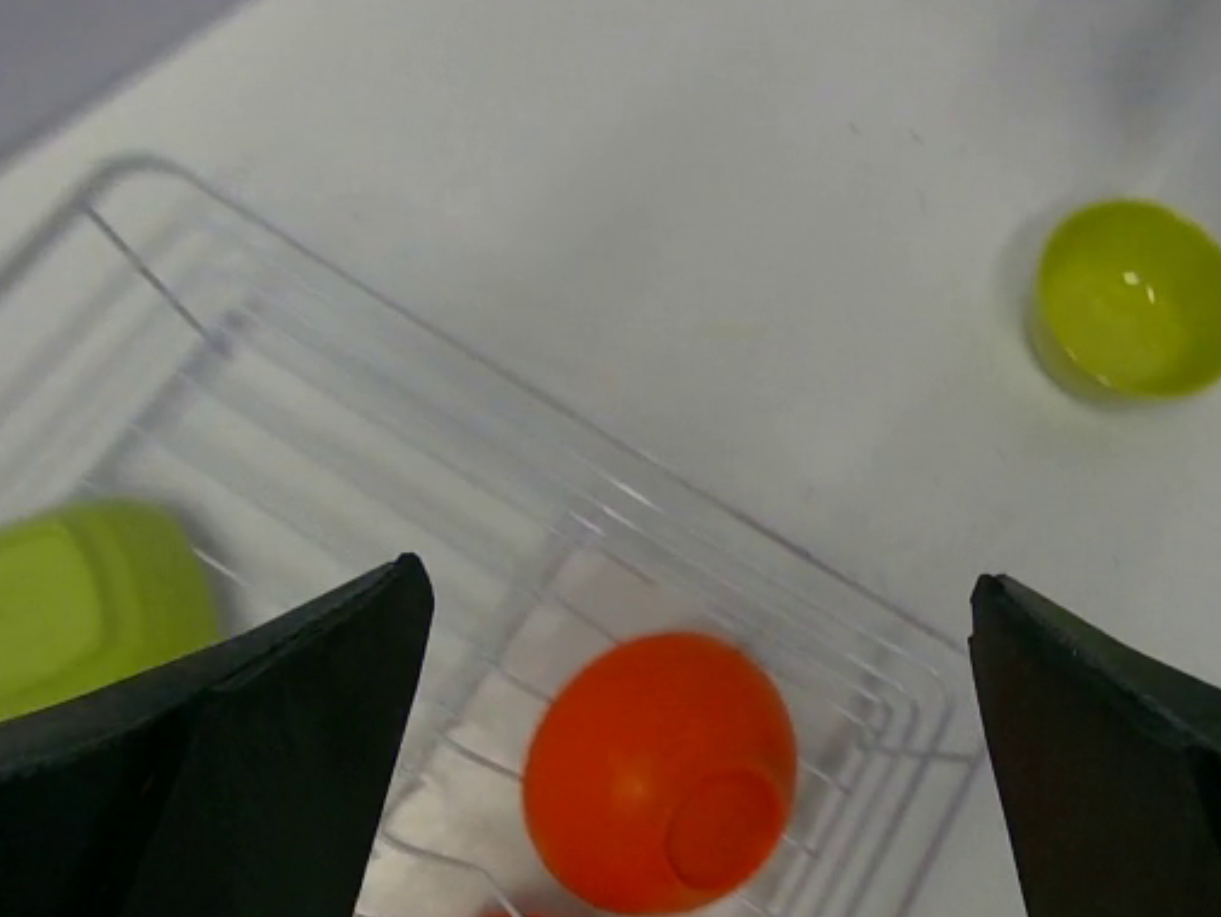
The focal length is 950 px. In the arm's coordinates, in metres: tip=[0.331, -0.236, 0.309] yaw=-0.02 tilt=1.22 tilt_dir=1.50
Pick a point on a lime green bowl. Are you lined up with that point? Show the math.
Lime green bowl: at (1137, 298)
Spot straight below the gripper: (646, 708)
Error right in the image ≈ 0.261 m
Error up in the image ≈ 0.233 m
Image right, in the arm's axes = (cos(yaw), sin(yaw)) = (cos(-0.02), sin(-0.02)) = (1.000, -0.020)
Image up, in the arm's axes = (-sin(yaw), cos(yaw)) = (0.020, 1.000)
Move = error right × image right + error up × image up = 0.261 × (1.000, -0.020) + 0.233 × (0.020, 1.000) = (0.266, 0.228) m
Goal = tip + move = (0.331, -0.236) + (0.266, 0.228) = (0.597, -0.008) m
Distance to move = √(0.266² + 0.228²) = 0.350 m
Lined up (within 0.02 m)? 0.350 ≥ 0.02, so no
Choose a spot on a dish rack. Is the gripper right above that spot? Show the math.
Dish rack: at (177, 358)
Spot straight below the gripper: (646, 708)
Error right in the image ≈ -0.229 m
Error up in the image ≈ 0.166 m
Image right, in the arm's axes = (cos(yaw), sin(yaw)) = (cos(-0.02), sin(-0.02)) = (1.000, -0.020)
Image up, in the arm's axes = (-sin(yaw), cos(yaw)) = (0.020, 1.000)
Move = error right × image right + error up × image up = -0.229 × (1.000, -0.020) + 0.166 × (0.020, 1.000) = (-0.226, 0.171) m
Goal = tip + move = (0.331, -0.236) + (-0.226, 0.171) = (0.105, -0.065) m
Distance to move = √((-0.226)² + 0.171²) = 0.283 m
Lined up (within 0.02 m)? 0.283 ≥ 0.02, so no
